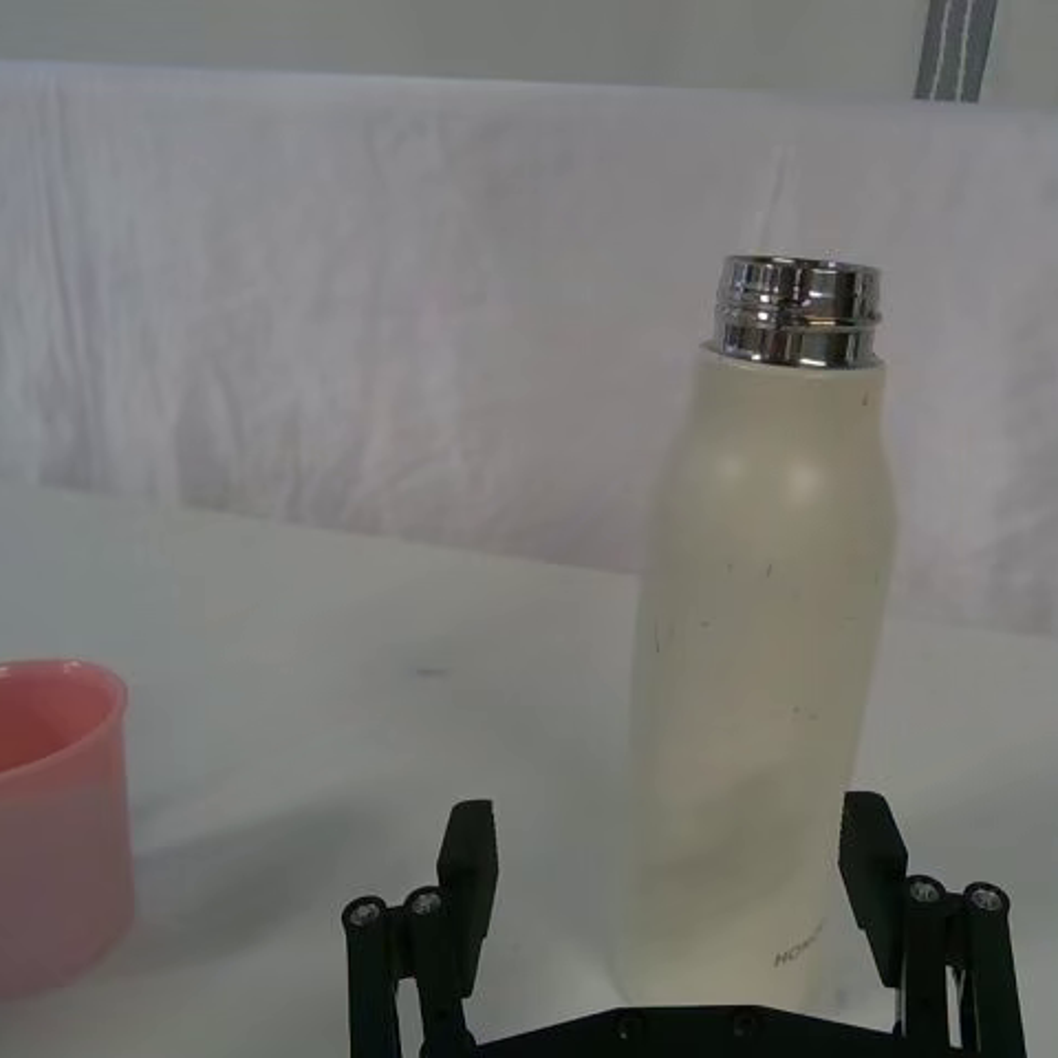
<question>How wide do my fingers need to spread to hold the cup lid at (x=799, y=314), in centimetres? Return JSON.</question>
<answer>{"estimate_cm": 2.4}</answer>
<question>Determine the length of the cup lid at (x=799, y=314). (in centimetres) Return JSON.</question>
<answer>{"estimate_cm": 3.9}</answer>
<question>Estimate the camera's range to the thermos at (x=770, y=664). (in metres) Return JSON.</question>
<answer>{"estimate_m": 0.218}</answer>
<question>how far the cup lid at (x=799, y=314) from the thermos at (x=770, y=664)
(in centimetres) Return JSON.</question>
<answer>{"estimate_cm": 8.6}</answer>
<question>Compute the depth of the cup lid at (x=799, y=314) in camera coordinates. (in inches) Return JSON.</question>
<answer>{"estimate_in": 8.1}</answer>
